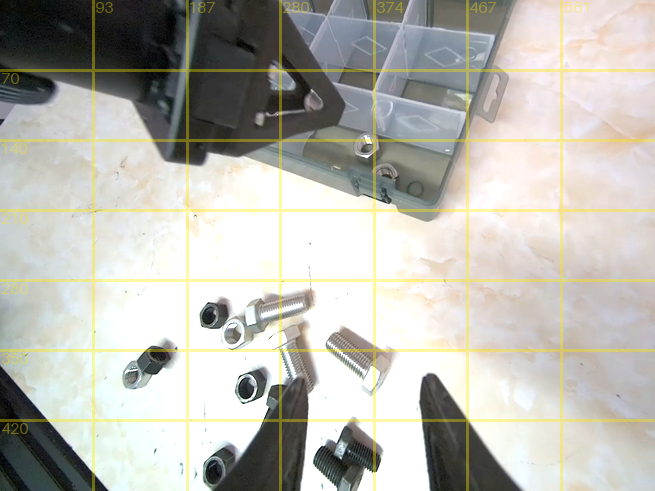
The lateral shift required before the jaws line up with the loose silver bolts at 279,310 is 6.9 centimeters left.
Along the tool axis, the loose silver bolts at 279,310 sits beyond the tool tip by 11.9 centimeters.
